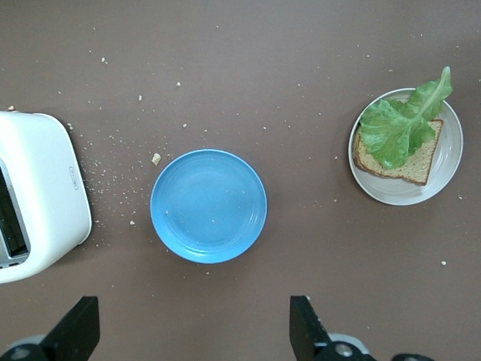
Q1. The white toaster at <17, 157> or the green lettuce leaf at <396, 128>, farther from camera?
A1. The green lettuce leaf, by depth.

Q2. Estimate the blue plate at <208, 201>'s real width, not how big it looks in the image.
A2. About 19.7 cm, judging by the image.

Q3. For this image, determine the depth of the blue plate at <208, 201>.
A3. It's 56.7 cm away.

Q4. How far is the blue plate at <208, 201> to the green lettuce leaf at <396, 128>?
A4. 32.9 cm or so.

